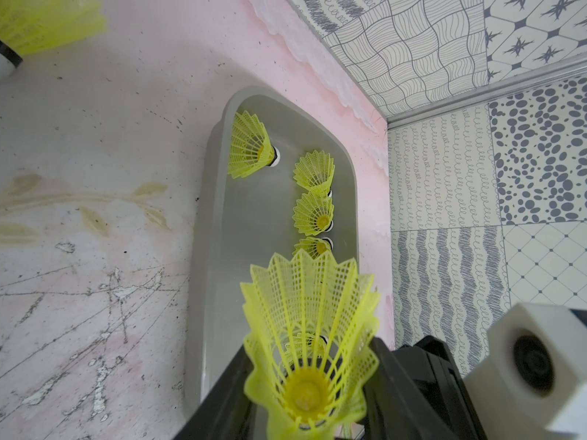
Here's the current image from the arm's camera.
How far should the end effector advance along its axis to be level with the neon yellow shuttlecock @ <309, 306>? 2.2 centimeters
